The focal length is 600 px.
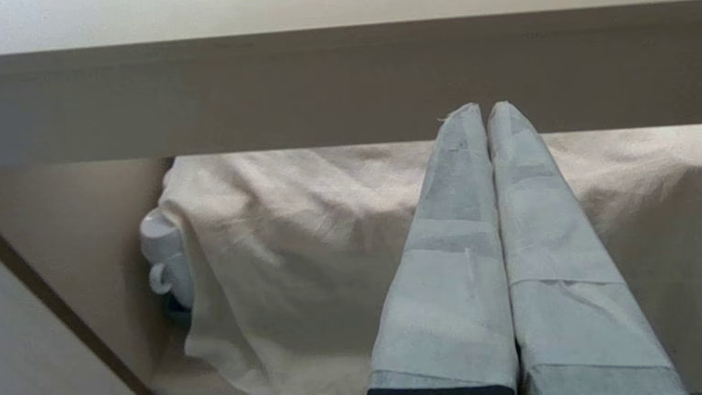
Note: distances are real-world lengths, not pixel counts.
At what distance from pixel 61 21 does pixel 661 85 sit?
413 millimetres

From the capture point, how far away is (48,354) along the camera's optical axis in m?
0.74

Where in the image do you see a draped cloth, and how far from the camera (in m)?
(285, 250), 0.746 m

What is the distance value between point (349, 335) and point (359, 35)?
48.6 cm

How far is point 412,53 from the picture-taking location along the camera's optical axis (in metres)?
0.37

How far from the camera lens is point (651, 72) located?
0.36m

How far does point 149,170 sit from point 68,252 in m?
0.16

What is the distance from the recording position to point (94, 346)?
732mm

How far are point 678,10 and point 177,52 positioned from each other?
310 millimetres

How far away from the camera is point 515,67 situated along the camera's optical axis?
37.2 cm

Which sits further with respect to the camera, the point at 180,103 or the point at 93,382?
the point at 93,382

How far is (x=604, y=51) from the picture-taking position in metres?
0.35

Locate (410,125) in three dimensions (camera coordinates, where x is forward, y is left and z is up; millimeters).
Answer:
(425, -44, 51)

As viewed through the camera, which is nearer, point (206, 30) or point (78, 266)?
point (206, 30)

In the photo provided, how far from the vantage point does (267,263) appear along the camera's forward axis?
752 mm

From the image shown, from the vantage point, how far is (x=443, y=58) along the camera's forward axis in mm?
374

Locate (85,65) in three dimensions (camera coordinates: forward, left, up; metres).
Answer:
(0.421, 0.173, 0.088)

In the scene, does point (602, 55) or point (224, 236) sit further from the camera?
point (224, 236)
